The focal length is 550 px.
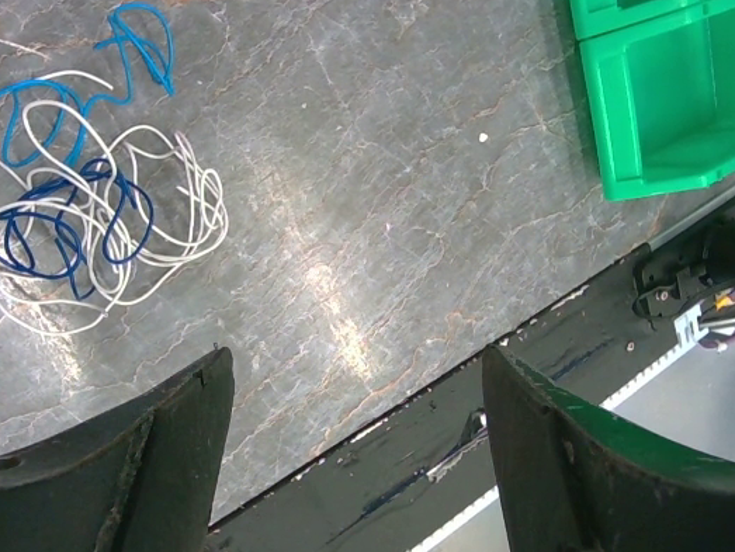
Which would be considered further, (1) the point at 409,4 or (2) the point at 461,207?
(2) the point at 461,207

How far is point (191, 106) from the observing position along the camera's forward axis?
1.034 feet

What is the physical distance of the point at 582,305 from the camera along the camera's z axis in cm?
46.9

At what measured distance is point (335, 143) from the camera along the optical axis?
0.355 m

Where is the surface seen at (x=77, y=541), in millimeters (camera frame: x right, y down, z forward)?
(-36, 33, 66)

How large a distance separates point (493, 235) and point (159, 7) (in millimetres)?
267

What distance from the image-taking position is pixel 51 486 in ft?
0.202

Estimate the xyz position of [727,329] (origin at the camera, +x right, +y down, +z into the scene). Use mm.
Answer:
(363, 54, 552)

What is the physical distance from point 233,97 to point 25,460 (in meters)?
0.282

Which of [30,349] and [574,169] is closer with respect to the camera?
[30,349]

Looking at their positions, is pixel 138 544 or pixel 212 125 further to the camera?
pixel 212 125

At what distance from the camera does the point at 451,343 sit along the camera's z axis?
418 mm

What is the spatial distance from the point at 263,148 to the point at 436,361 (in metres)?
0.199

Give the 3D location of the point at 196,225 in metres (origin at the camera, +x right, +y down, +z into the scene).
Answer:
(-0.101, -0.030, 0.326)

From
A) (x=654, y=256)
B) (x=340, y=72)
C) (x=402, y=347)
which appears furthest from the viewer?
(x=654, y=256)

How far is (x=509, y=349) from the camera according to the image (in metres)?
0.443

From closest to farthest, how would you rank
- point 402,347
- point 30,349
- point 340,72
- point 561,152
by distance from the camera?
point 30,349
point 340,72
point 402,347
point 561,152

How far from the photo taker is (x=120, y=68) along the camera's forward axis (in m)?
0.297

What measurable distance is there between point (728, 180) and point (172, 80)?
1.658 feet

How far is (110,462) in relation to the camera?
0.076m

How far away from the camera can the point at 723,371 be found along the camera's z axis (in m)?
0.568

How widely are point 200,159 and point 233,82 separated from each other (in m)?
0.049

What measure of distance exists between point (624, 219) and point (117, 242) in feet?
1.314
